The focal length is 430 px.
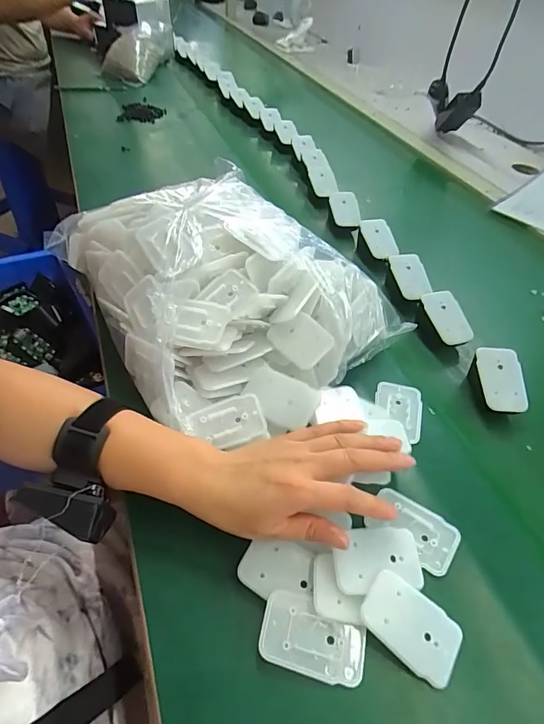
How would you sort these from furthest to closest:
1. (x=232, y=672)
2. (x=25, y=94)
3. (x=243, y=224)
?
(x=25, y=94), (x=243, y=224), (x=232, y=672)

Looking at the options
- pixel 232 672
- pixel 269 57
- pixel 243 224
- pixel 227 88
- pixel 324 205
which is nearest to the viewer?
pixel 232 672

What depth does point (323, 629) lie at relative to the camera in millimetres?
291

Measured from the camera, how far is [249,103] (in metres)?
0.880

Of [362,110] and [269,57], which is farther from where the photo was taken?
[269,57]

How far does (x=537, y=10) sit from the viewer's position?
675 mm

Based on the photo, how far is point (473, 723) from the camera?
10.56 inches

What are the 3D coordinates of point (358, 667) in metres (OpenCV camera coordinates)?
(0.056, 0.199, 0.279)

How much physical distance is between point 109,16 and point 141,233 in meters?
0.902

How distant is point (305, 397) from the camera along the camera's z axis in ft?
1.259

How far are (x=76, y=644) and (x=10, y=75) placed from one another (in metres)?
1.249

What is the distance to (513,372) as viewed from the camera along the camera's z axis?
0.424 metres

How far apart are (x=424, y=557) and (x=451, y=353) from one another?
0.247 metres

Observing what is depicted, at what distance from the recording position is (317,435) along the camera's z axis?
1.110 feet

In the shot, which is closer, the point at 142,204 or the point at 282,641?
the point at 282,641

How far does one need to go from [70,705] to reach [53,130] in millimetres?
1171

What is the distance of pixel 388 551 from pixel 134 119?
890 mm

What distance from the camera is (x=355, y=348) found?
0.423 meters

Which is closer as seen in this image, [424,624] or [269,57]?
[424,624]

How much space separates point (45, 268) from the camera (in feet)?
2.471

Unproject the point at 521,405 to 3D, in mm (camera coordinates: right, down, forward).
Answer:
(241, 42, 414)

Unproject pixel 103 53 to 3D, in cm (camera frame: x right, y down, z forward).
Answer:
(-41.0, -75.4, 104.7)

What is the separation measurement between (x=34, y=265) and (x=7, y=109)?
587mm
